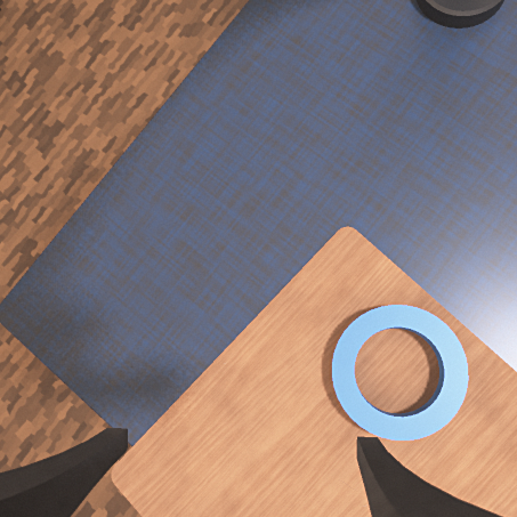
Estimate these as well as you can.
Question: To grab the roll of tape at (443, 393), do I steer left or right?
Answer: right

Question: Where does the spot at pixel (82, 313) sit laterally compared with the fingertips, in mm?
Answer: left 201

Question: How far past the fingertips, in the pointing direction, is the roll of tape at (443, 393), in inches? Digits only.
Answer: 10.8

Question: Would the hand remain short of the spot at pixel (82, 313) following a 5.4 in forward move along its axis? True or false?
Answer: True.

